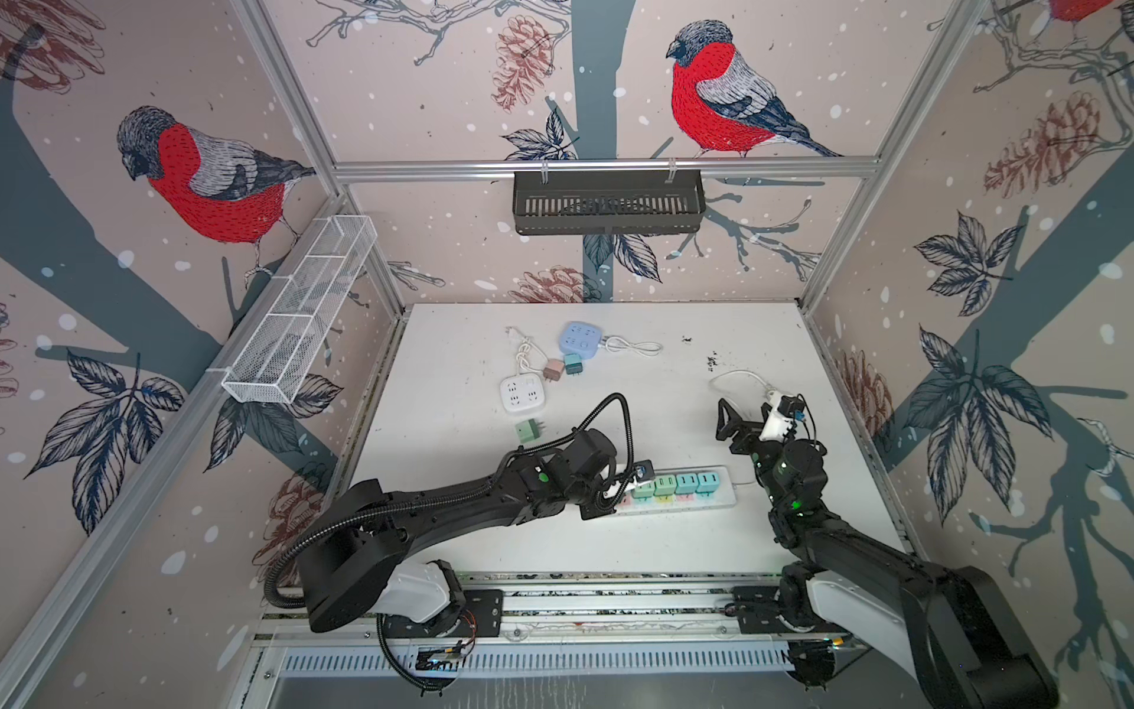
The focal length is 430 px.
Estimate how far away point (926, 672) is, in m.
0.432
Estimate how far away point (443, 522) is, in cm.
47.6
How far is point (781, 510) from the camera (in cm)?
67.3
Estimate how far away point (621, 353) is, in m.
1.118
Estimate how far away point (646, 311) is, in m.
1.235
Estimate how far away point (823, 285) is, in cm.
119.3
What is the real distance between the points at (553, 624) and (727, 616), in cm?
29.9
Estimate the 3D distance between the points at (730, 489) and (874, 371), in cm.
44.9
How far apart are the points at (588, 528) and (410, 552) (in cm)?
46.4
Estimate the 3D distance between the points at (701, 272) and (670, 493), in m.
0.631
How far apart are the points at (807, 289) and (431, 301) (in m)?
1.087
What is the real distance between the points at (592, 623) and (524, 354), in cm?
60.2
